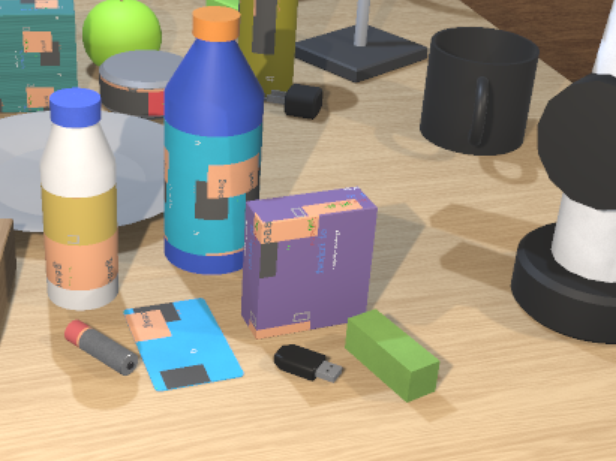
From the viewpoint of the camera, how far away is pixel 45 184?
656mm

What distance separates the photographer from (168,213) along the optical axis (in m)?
0.733

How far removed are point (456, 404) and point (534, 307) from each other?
0.355 ft

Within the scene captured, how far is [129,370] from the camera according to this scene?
2.091 feet

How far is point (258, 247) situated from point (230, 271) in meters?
0.099

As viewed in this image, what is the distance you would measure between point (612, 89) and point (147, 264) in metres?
0.323

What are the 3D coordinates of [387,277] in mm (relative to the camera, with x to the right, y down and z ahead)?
(54, 32, 752)

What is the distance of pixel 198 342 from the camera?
67.0 centimetres

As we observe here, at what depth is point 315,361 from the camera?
0.647m

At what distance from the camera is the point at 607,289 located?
27.20 inches

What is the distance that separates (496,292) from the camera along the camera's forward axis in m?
0.744

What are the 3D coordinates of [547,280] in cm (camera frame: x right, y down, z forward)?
(15.2, 3.2, 69.8)

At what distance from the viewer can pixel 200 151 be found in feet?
2.275
